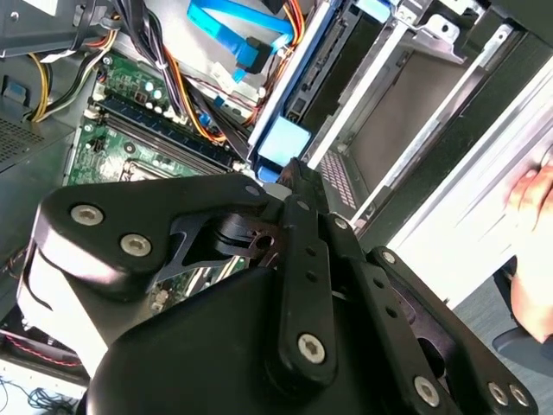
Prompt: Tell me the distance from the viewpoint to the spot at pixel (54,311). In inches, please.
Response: 2.9 in

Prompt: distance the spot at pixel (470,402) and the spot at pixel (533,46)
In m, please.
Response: 0.159 m

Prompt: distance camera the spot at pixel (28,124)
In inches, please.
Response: 12.7 in

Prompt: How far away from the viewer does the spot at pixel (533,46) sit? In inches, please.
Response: 6.2 in

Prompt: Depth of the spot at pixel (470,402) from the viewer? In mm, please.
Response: 83 mm

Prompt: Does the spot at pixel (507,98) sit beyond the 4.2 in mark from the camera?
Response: Yes

